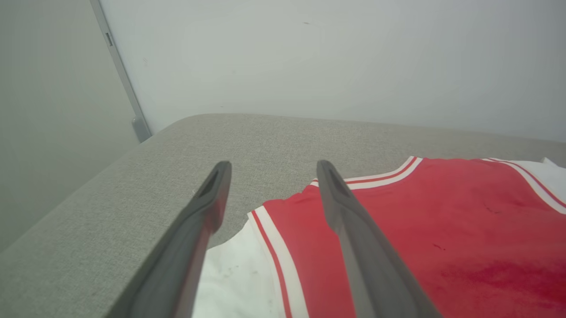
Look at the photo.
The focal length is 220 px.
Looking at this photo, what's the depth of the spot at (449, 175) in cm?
24.8
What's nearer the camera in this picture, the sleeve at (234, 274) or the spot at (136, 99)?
sleeve at (234, 274)
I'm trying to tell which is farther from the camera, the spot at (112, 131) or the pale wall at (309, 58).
spot at (112, 131)
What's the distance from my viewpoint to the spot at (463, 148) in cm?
31.4
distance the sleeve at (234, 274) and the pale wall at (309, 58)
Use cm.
51.7
